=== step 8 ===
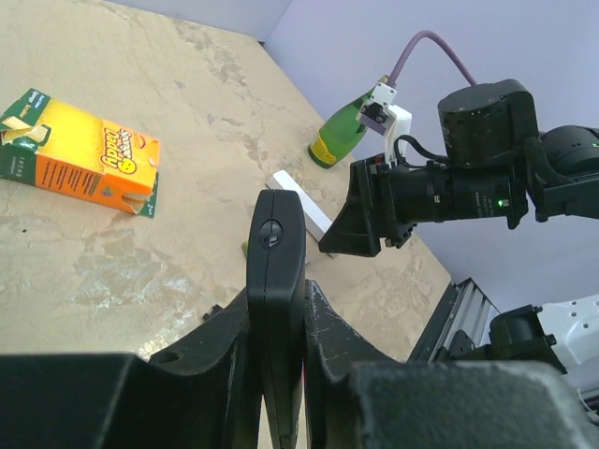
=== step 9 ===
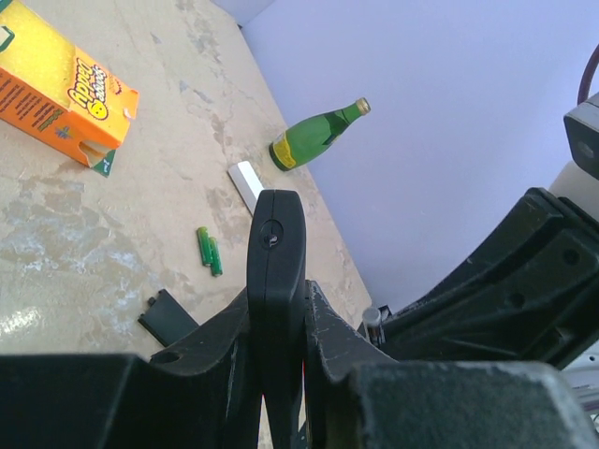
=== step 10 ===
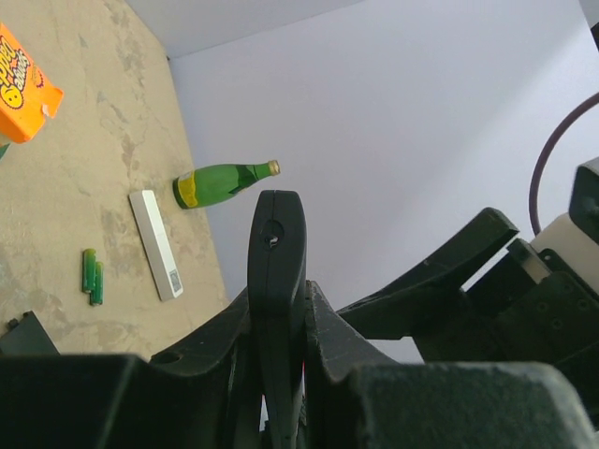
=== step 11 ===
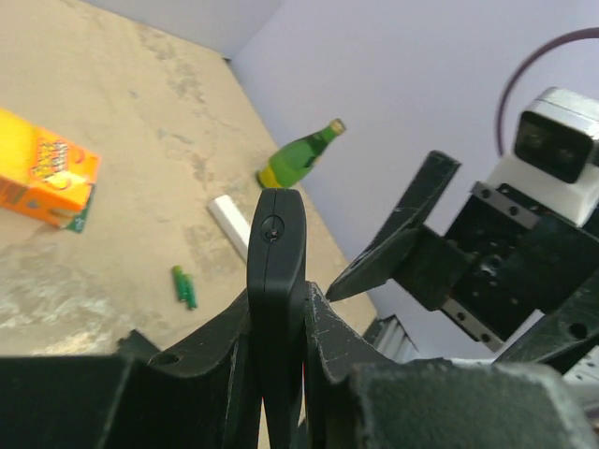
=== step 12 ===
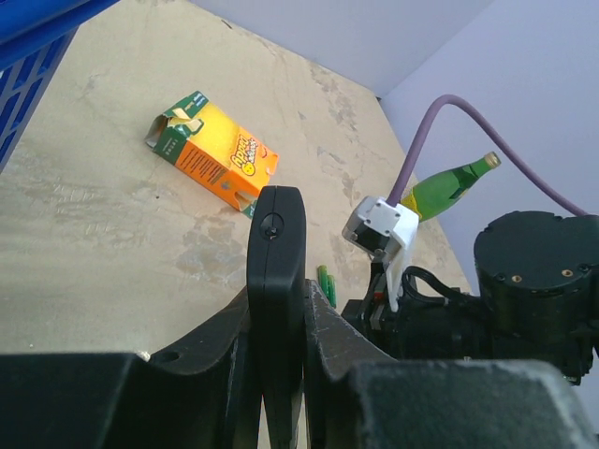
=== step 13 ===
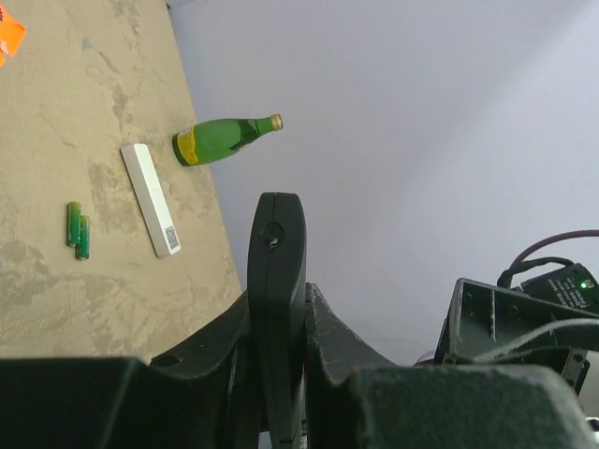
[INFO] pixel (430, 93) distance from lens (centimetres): 75.6
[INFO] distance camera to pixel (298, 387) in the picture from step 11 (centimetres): 10.7
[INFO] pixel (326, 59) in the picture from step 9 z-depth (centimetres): 79.3
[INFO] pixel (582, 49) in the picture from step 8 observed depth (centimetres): 57.9
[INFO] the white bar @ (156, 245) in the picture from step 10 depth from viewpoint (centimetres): 47.3
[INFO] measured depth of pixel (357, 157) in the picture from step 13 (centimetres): 77.5
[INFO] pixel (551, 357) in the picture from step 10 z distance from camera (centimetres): 17.0
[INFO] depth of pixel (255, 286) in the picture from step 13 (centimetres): 8.3
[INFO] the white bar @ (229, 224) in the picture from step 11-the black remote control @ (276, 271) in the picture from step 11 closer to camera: black remote control
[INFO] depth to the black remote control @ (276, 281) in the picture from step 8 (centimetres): 8.1
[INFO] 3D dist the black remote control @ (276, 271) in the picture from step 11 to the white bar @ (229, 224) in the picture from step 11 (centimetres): 46.1
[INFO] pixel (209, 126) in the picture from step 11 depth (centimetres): 65.4
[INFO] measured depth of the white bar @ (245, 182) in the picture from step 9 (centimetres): 49.6
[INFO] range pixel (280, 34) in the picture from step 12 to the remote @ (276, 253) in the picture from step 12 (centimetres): 69.5
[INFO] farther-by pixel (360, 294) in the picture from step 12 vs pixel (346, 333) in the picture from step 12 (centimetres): 40.6
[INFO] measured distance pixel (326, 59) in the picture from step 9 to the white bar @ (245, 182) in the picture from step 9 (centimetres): 44.6
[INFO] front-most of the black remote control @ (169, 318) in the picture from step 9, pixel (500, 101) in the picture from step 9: black remote control @ (169, 318) in the picture from step 9
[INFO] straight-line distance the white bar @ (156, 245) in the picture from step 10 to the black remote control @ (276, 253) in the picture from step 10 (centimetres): 42.9
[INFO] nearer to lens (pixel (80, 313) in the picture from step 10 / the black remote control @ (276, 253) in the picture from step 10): black remote control @ (276, 253) in the picture from step 10
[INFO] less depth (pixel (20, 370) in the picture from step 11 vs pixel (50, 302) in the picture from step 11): pixel (20, 370) in the picture from step 11
